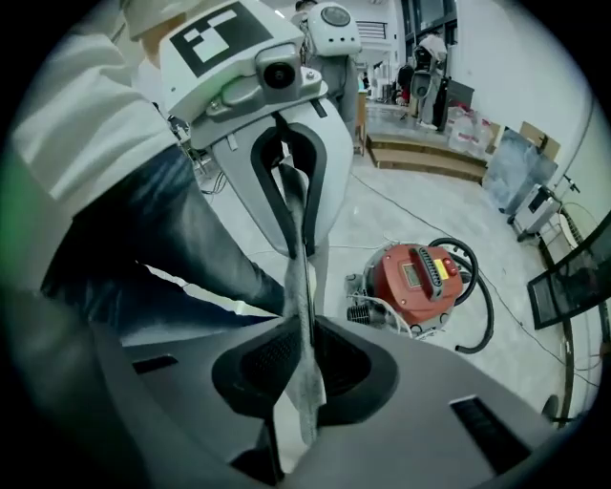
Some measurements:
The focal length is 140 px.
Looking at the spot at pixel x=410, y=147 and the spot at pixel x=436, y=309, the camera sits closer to the spot at pixel x=436, y=309.
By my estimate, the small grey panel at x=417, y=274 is 31.1 centimetres from the camera.
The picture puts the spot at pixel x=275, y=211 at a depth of 9.3 centimetres.
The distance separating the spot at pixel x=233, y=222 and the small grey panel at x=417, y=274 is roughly 142.0 centimetres.
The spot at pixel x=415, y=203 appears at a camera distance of 101.9 centimetres.
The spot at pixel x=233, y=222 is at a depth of 127.2 centimetres.
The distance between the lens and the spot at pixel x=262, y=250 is 101.7 centimetres.
